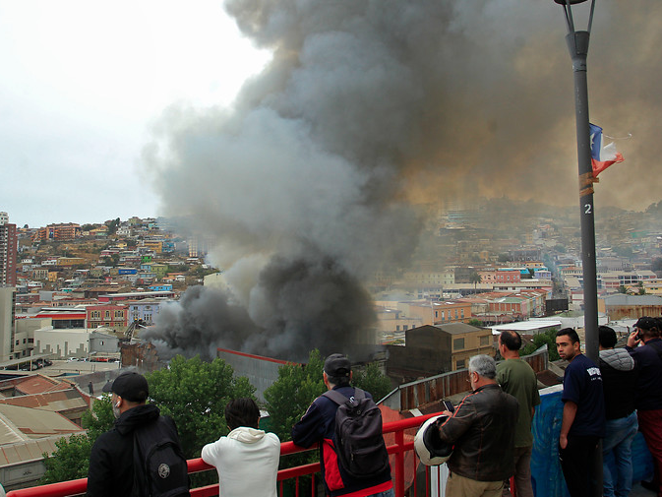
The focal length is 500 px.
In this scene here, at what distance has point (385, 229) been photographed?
26.8m

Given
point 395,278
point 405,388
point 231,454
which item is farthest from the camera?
point 395,278

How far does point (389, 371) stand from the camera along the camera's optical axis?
104 feet

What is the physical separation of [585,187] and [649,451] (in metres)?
2.16

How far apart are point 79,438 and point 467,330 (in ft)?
75.7

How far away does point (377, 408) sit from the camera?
248 centimetres

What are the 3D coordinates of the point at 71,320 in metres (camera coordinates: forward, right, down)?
(58.63, -30.75, 8.51)

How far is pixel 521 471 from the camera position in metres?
3.19

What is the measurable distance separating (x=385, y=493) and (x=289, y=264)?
2430 centimetres

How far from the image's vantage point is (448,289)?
225ft

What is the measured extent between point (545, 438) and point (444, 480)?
0.81 m

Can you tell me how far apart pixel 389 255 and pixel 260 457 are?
2620 centimetres

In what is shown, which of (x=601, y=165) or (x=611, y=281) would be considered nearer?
(x=601, y=165)

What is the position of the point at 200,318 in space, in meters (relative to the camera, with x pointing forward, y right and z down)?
(31.81, -8.40, 4.49)

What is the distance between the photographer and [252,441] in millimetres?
2304

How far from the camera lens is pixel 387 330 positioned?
48.3 meters

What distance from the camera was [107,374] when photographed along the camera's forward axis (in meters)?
35.5

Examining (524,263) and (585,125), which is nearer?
(585,125)

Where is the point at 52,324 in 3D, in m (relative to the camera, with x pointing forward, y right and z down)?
(56.66, -31.86, 8.68)

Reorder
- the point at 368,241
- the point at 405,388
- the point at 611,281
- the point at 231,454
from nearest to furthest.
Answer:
the point at 231,454 < the point at 405,388 < the point at 368,241 < the point at 611,281

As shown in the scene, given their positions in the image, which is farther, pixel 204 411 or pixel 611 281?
pixel 611 281

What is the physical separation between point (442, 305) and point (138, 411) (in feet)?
168

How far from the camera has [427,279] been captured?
166 ft
